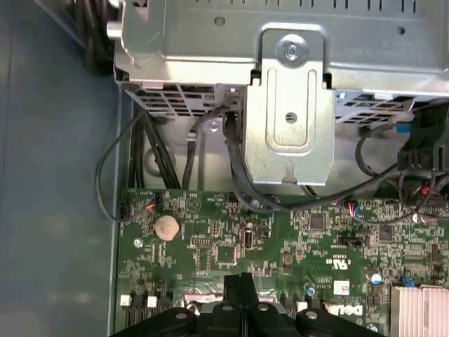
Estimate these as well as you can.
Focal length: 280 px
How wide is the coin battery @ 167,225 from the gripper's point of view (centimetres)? About 2.0 centimetres across.
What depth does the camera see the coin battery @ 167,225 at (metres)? The coin battery @ 167,225 sits about 0.222 metres away.
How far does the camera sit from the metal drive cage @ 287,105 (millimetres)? Depth: 149 millimetres.
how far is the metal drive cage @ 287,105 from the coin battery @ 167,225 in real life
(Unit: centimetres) It comes to 13.3 centimetres.
